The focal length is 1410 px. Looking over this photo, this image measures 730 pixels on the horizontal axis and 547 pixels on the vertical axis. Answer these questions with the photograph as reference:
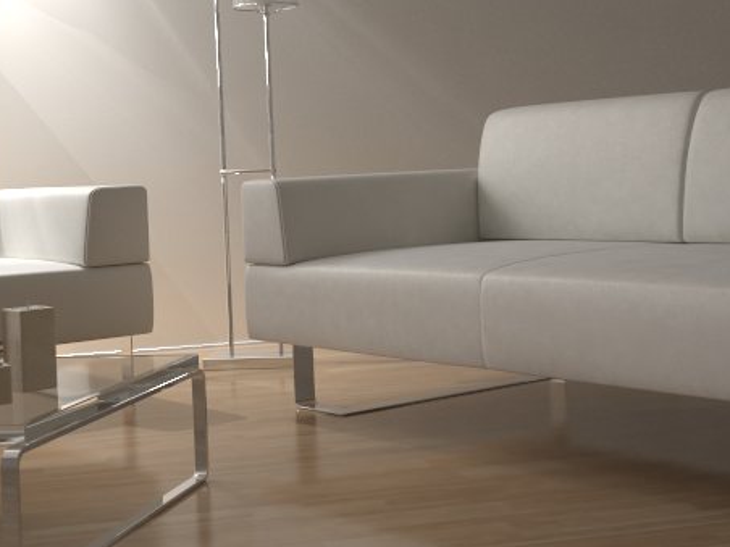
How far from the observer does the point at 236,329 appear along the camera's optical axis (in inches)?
196

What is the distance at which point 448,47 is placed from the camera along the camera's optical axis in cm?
507

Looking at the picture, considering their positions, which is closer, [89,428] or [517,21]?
[89,428]

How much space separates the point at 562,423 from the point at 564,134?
73 cm

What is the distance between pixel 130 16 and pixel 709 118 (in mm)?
2384

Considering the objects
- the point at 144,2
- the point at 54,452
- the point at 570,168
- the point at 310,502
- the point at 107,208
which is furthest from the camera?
the point at 144,2

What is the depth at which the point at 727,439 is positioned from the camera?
9.73 feet

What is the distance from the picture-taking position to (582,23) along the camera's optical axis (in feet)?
16.9

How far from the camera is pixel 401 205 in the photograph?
3573mm

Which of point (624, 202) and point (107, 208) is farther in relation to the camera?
point (107, 208)

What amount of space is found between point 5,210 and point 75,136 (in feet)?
2.70

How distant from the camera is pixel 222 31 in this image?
4.90 m

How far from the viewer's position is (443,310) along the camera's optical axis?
2.90 m

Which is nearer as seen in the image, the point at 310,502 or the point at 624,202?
the point at 310,502

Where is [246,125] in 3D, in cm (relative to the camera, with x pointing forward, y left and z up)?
(494, 42, 52)

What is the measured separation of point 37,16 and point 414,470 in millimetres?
2605

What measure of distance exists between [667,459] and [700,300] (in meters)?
0.55

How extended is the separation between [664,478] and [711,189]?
741 millimetres

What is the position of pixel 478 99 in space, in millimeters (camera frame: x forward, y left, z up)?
(5104, -415, 635)

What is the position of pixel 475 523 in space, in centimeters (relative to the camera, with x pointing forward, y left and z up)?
(240, -18, -41)

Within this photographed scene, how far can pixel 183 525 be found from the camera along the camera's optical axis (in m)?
2.50

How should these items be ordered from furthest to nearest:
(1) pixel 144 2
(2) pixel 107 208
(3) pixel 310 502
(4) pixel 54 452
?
1. (1) pixel 144 2
2. (2) pixel 107 208
3. (4) pixel 54 452
4. (3) pixel 310 502

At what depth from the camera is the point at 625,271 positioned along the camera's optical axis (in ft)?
8.42
